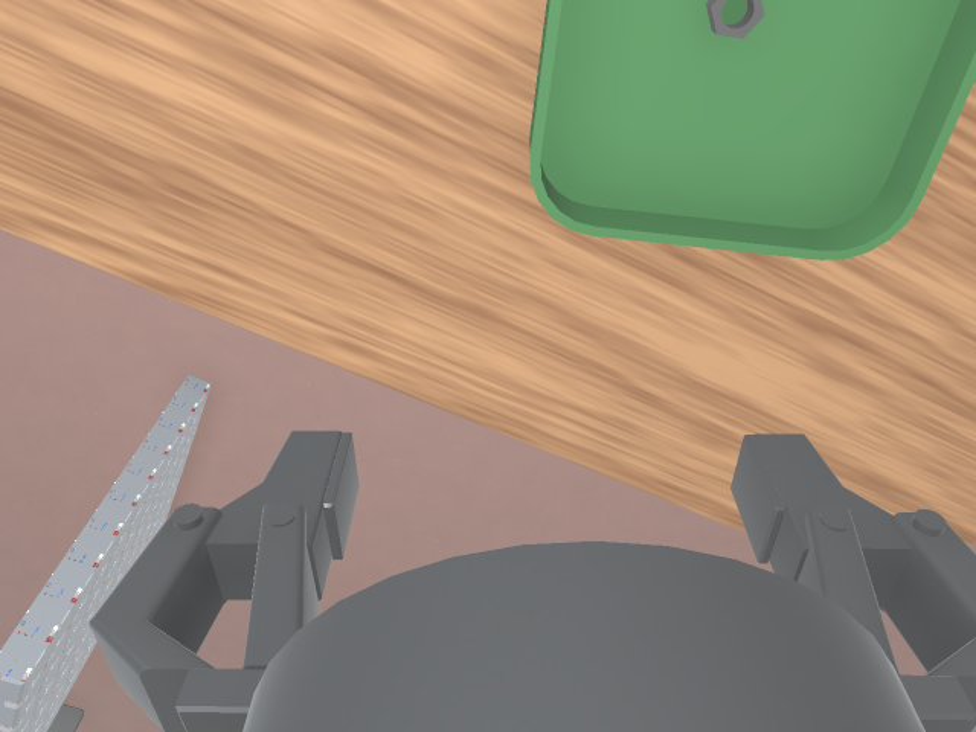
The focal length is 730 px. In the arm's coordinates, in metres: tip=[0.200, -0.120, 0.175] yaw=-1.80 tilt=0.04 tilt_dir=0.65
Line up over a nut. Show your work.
Nut: at (741, 25)
Going straight down, the gripper lands at: (533, 148)
Error right in the image ≈ 0.084 m
Error up in the image ≈ 0.046 m
Image right, in the arm's axes = (cos(yaw), sin(yaw)) = (cos(-1.80), sin(-1.80)) = (-0.227, -0.974)
Image up, in the arm's axes = (-sin(yaw), cos(yaw)) = (0.974, -0.227)
Move = error right × image right + error up × image up = 0.084 × (-0.227, -0.974) + 0.046 × (0.974, -0.227) = (0.026, -0.092) m
Goal = tip + move = (0.200, -0.120) + (0.026, -0.092) = (0.226, -0.212) m
Distance to move = √(0.026² + (-0.092)²) = 0.096 m
Lined up to begin with (within 0.02 m)? 0.096 ≥ 0.02, so no
